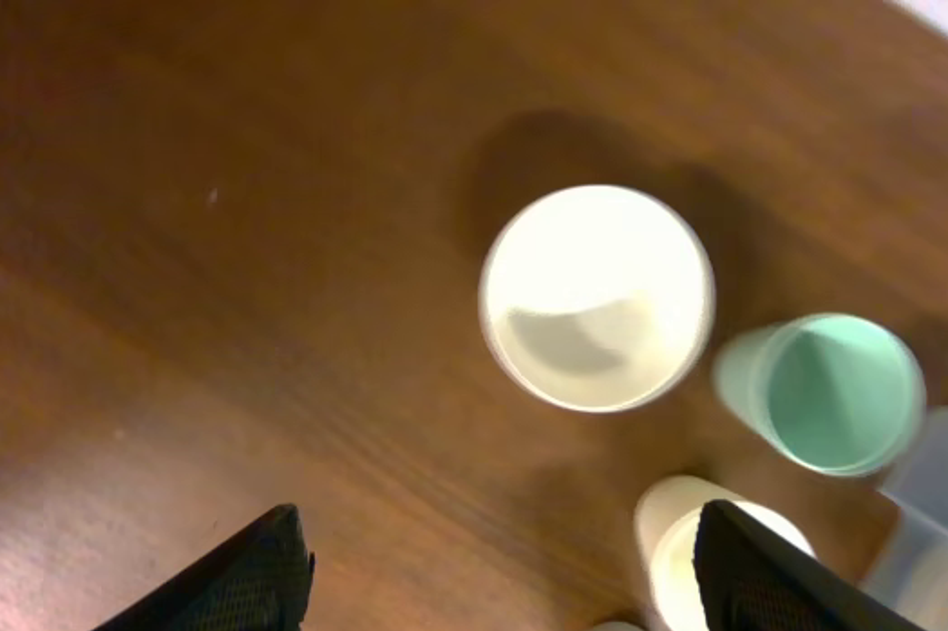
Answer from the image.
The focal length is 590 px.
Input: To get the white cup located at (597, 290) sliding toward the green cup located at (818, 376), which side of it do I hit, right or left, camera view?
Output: Left
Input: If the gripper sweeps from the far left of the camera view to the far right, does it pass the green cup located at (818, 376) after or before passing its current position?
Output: After
